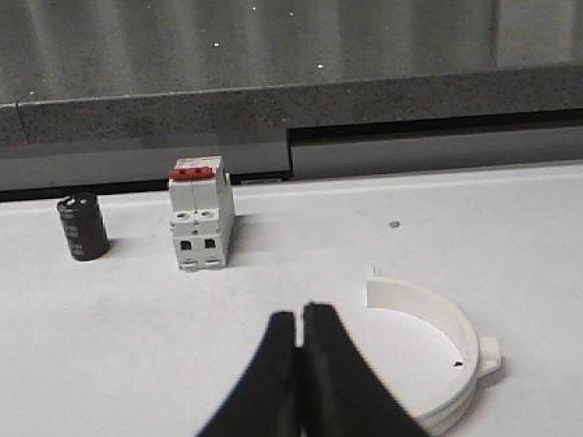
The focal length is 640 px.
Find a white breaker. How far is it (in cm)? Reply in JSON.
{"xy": [201, 184], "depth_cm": 46.2}
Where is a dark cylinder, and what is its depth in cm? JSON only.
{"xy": [82, 223], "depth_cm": 48.9}
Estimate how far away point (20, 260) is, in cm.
51.1
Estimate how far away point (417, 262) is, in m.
0.463
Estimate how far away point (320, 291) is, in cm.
44.1
